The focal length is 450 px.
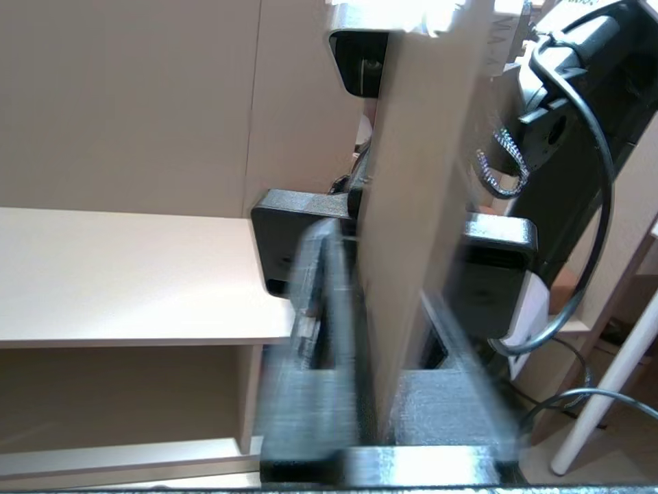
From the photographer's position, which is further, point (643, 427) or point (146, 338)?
point (643, 427)

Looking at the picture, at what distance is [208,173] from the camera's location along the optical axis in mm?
1147

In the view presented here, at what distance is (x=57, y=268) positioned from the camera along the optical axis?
89.3 centimetres

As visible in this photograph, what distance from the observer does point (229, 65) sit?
3.358 feet

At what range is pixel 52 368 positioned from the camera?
108.9cm

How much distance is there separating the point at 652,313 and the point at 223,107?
107.1 centimetres

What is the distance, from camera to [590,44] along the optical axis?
326 mm

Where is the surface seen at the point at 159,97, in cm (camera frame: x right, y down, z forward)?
(-39.2, -34.2, 101.1)

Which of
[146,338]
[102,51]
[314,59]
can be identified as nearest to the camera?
[146,338]

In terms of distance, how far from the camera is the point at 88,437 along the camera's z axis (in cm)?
96.3

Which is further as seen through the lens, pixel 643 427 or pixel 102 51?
pixel 643 427

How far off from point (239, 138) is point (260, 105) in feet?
0.323

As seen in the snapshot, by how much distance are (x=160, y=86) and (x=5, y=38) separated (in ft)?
0.972

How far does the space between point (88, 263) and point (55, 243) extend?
4.02 inches

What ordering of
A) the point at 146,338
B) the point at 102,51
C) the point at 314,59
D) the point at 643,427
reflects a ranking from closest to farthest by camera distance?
1. the point at 146,338
2. the point at 102,51
3. the point at 314,59
4. the point at 643,427

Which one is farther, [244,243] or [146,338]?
[244,243]

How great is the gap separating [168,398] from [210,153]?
630 millimetres

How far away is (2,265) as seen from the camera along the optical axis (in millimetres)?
862

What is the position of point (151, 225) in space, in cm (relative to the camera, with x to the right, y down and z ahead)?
(-45.2, -5.4, 111.0)

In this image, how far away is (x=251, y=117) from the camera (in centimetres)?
110.9

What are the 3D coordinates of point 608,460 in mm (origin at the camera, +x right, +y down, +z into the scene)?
(795, 609, 1289)

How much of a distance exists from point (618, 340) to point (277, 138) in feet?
3.376

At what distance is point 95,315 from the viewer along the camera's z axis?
2.643 feet
